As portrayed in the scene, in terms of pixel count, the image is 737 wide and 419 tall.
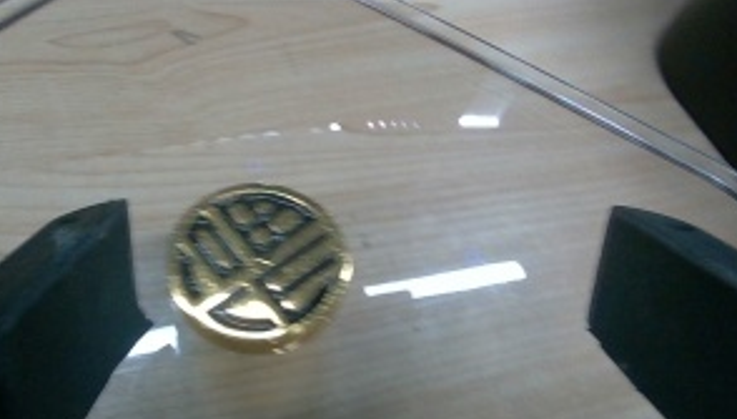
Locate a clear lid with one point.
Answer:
(309, 101)

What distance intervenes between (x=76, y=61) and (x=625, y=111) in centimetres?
17.9

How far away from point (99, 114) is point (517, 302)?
0.126 m

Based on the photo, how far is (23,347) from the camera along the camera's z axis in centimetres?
6.1

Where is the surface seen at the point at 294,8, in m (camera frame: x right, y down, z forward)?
(-0.026, -0.071, 0.190)

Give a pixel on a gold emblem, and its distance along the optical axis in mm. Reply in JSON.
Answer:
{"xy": [261, 264], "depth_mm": 97}

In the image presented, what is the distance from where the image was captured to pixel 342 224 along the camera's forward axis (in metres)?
0.145

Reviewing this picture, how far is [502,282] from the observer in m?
0.145

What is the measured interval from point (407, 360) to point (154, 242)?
0.223 ft

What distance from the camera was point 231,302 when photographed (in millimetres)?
92

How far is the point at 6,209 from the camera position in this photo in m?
0.127

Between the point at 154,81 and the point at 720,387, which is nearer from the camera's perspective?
the point at 720,387

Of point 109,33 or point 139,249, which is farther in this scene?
point 109,33

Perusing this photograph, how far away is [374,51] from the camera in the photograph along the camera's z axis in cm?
18.6

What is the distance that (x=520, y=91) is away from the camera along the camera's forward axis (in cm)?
18.8

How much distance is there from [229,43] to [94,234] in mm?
112

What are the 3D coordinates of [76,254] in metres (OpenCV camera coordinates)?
(-0.042, 0.006, 0.073)

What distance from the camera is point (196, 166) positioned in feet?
0.478
